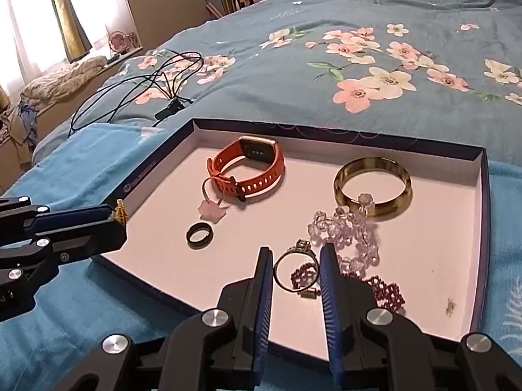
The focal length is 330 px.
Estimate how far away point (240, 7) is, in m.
2.215
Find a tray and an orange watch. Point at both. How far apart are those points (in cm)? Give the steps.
Tray: at (435, 248), depth ≈ 20.2 cm
Orange watch: at (261, 150), depth ≈ 29.8 cm
Offset in the image plane ≈ 14.5 cm
Depth offset = 29.8 - 20.2 = 9.6 cm
Total distance = √(offset in the image plane² + depth offset²) = √(14.5² + 9.6²) = 17.4 cm
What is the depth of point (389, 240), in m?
0.215
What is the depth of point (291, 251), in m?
0.224
